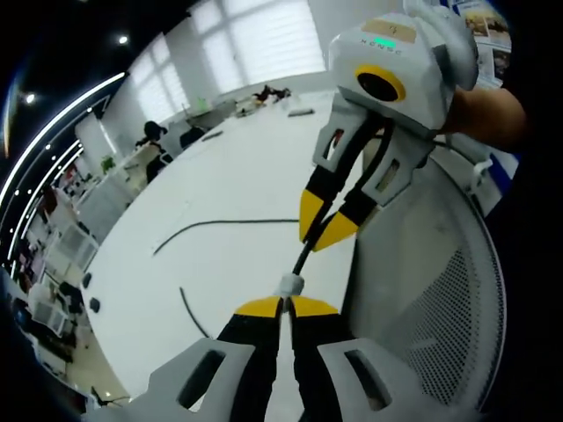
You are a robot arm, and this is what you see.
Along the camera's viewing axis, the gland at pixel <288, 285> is 115 mm out.
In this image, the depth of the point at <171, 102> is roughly 2292 mm.
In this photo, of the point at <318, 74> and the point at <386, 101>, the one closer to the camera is the point at <386, 101>.
